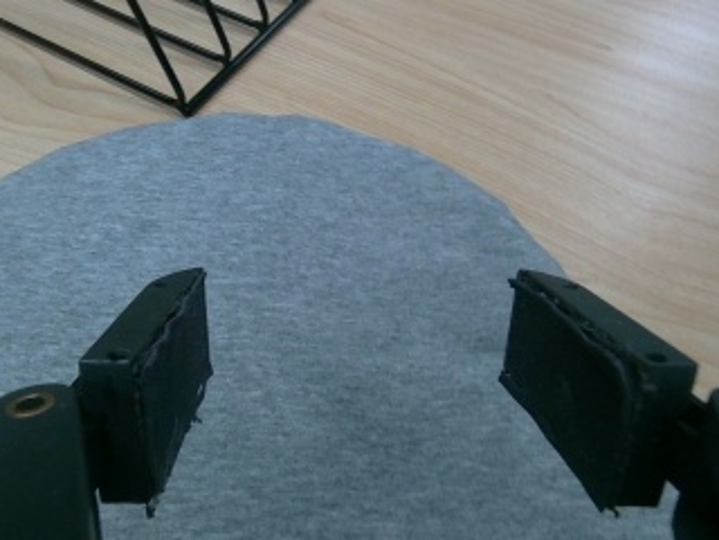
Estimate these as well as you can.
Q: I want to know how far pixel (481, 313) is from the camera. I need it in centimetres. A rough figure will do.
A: 17 centimetres.
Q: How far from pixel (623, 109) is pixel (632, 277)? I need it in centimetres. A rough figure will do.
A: 10 centimetres.
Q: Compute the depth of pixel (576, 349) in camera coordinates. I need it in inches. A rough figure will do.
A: 3 inches.
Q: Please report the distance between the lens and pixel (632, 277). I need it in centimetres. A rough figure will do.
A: 19 centimetres.
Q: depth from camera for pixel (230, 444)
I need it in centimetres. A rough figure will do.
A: 13 centimetres.
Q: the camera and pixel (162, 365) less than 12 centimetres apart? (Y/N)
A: Y.
